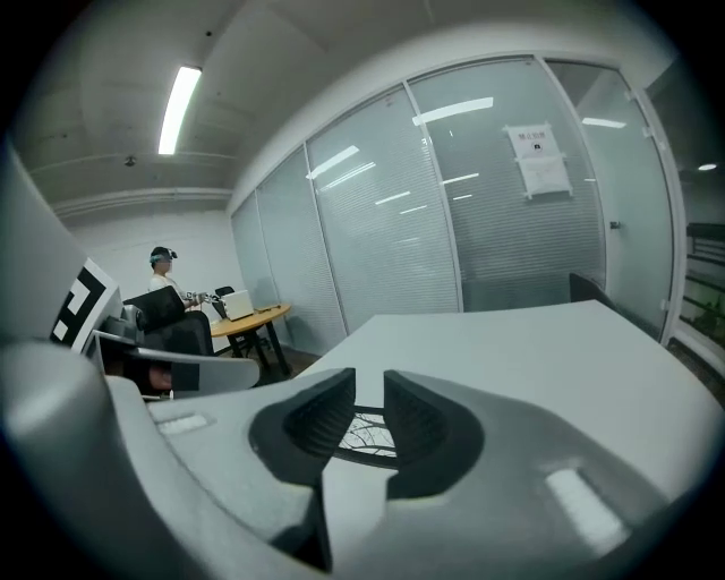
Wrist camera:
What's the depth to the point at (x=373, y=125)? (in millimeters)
~1166mm
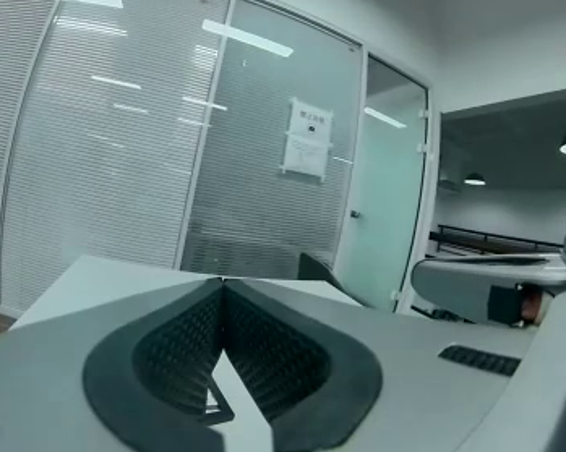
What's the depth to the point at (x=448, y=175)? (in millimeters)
~3109mm
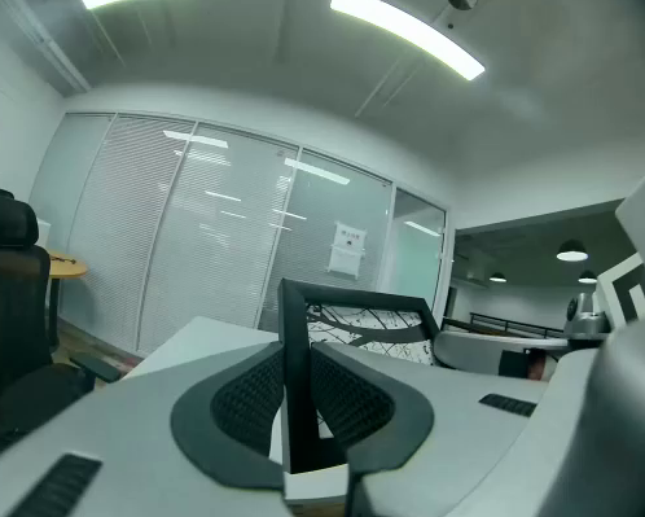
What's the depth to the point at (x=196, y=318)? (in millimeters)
~1064mm
